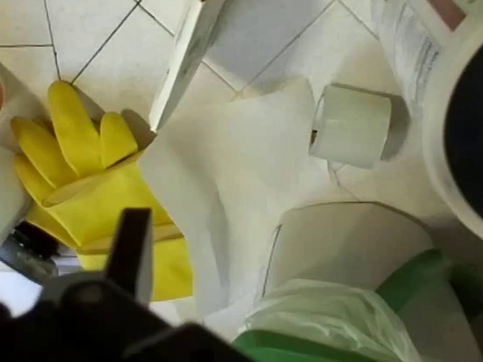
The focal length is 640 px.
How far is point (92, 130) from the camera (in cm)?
53.1
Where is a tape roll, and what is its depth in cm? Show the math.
Pixel: (355, 112)
Edge pixels: (342, 163), (359, 90)
Apparent size = sqrt((359 - 342)**2 + (163 - 90)**2) = 75 px
True size ~ 5.6 cm
Distance from the camera = focal length * true size / apparent size = 640 * 5.6 / 75 = 47.8 cm
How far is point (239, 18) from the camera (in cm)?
49.9
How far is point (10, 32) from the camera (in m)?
0.532
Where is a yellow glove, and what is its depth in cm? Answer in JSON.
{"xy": [74, 164], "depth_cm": 53.8}
